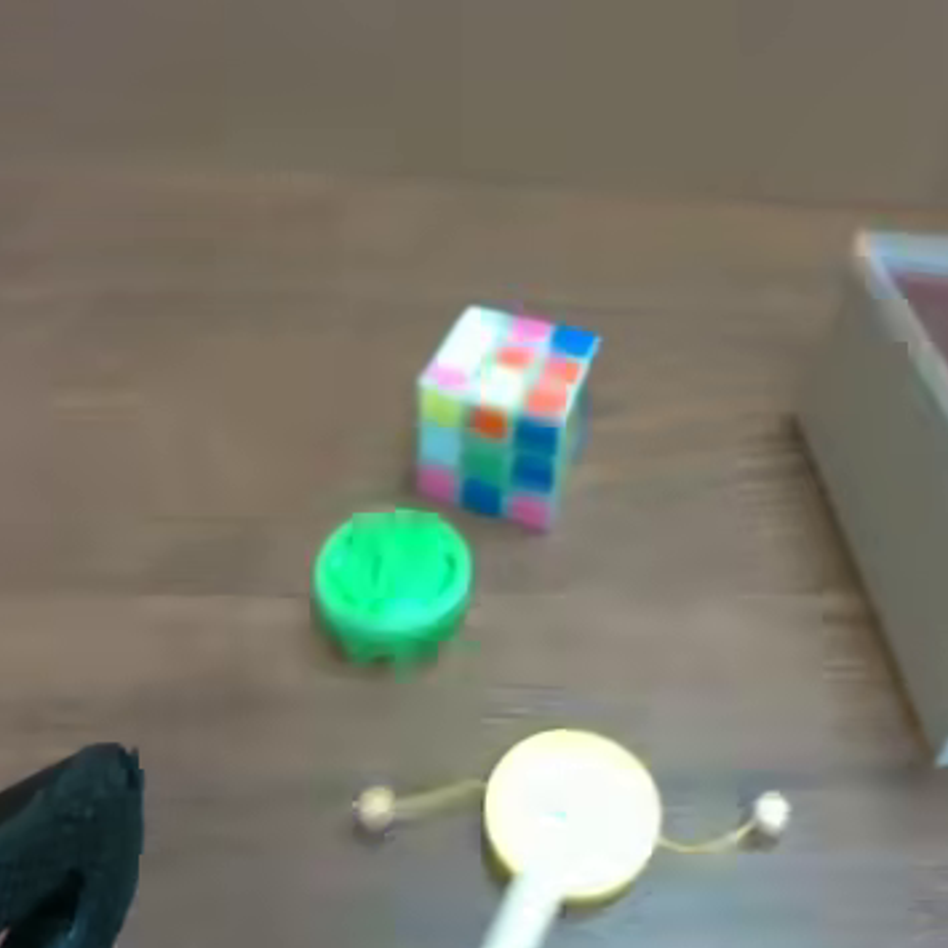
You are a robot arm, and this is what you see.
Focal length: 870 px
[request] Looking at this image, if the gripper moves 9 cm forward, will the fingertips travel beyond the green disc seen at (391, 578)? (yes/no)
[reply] no
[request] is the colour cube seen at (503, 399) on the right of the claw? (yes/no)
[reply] no
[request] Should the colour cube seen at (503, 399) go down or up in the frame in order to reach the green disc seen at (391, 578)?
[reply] down
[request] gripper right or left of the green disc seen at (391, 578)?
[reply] right
